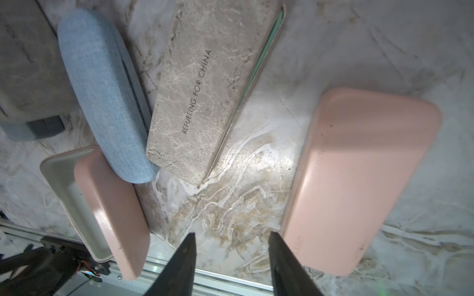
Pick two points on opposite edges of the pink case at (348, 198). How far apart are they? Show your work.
True size ~ 15.8 cm
Edge pixels: (322, 271), (387, 94)
Size in the image = sqrt((387 - 322)**2 + (271 - 94)**2) = 189 px
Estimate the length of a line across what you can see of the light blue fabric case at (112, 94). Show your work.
True size ~ 5.9 cm
Edge pixels: (81, 107), (140, 84)
Size in the image = sqrt((140 - 81)**2 + (107 - 84)**2) = 63 px
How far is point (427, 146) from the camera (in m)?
0.106
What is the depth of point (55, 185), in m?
0.198
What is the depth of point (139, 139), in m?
0.167
